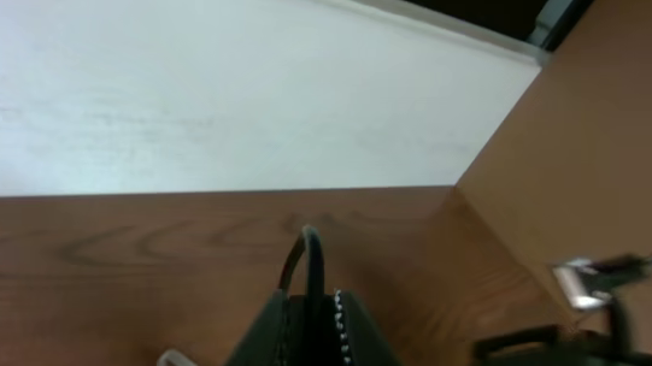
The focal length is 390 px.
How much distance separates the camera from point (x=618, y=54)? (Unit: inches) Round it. 30 in
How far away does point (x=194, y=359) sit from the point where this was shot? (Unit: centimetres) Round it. 46 cm
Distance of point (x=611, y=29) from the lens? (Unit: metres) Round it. 0.76 m
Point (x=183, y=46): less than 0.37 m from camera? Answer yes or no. no
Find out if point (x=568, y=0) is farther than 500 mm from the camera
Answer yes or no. yes
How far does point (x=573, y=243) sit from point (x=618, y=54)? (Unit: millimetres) 381 mm
